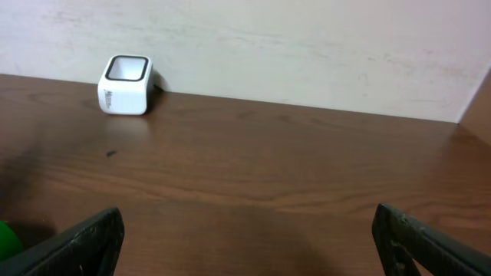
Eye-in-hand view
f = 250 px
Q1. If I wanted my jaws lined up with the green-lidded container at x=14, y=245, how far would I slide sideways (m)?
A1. left 0.197 m

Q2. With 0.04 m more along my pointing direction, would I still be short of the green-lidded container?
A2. yes

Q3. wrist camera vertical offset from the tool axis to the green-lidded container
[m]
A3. down 0.102 m

